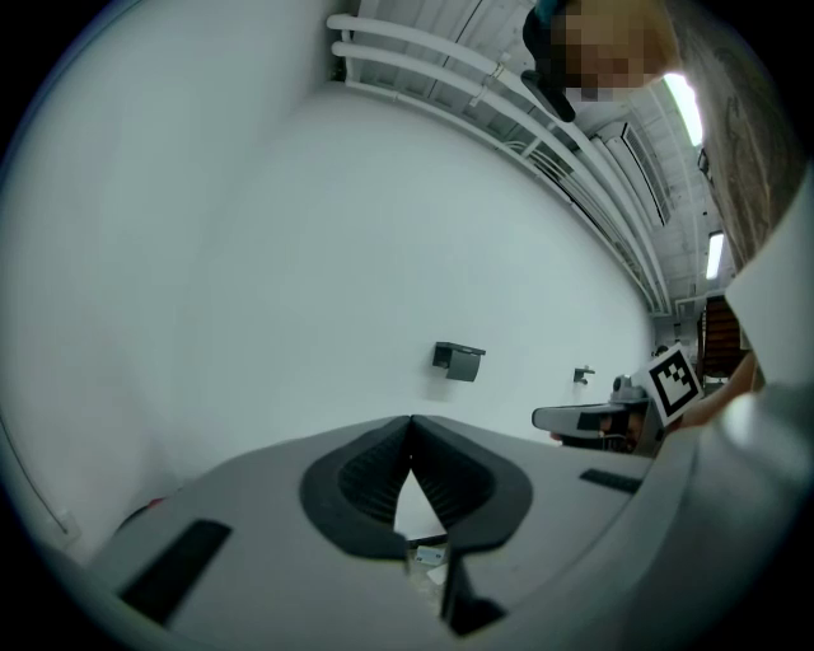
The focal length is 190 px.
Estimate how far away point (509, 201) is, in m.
0.979
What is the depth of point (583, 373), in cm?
105.1
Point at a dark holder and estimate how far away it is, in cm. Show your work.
Pixel: (458, 360)
Opposite edges: (433, 357), (479, 367)
Apparent size = sqrt((479 - 433)**2 + (367 - 357)**2) = 47 px
Physical size ~ 18.0 cm
Depth = focal length * physical size / apparent size = 190 * 18.0 / 47 = 72.8 cm
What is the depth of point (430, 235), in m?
0.788
